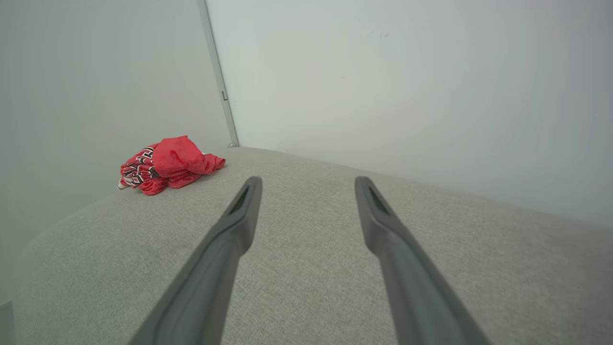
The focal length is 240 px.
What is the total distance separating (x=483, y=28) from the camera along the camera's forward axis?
415 mm

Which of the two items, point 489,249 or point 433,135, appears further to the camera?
point 433,135

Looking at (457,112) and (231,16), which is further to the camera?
(231,16)

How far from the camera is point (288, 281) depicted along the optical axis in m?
0.241

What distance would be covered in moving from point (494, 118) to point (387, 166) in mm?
261

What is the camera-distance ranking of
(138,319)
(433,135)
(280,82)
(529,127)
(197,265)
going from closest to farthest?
(197,265)
(138,319)
(529,127)
(433,135)
(280,82)

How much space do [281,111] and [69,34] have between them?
1.996ft

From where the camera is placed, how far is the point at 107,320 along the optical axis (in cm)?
23.1

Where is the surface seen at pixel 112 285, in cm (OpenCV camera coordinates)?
(-22.9, 13.7, 26.6)

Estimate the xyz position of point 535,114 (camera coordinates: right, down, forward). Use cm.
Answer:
(43.0, -10.3, 41.5)

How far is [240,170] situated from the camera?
0.505 meters

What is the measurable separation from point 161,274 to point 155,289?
19 millimetres

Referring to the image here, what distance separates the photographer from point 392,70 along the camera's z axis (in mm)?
546

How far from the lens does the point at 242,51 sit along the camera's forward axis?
82.5 cm

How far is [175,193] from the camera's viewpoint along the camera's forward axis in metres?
0.438

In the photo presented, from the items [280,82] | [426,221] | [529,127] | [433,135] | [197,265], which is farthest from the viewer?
[280,82]

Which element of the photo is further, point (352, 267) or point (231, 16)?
point (231, 16)

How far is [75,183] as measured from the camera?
2.108 feet

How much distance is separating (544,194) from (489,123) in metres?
0.181

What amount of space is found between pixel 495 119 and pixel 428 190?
0.235 metres

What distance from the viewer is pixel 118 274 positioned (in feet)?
0.914

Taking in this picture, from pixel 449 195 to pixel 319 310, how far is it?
0.941 feet

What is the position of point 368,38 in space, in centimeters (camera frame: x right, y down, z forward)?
(15.1, -31.5, 55.0)
